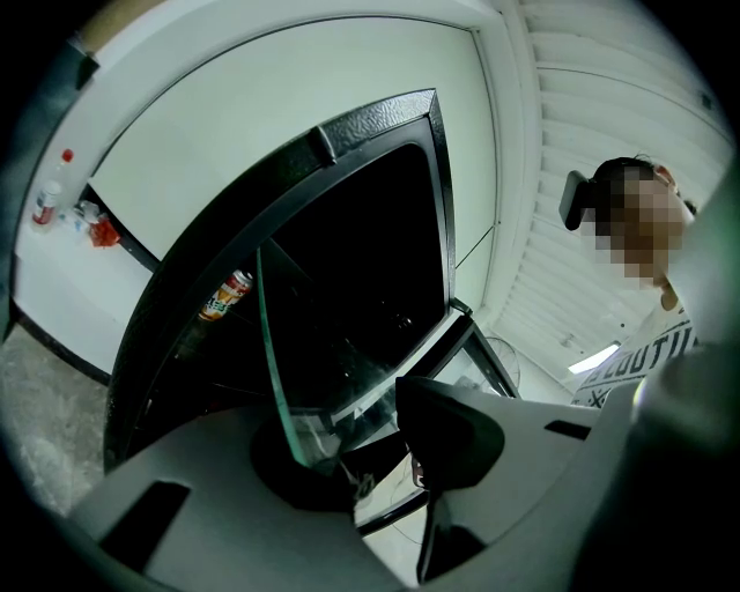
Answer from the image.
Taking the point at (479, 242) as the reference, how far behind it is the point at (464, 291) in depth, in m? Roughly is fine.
0.38 m
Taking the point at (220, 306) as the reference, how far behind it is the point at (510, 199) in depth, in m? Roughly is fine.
0.98 m
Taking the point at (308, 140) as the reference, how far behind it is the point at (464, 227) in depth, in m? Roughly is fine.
1.12 m
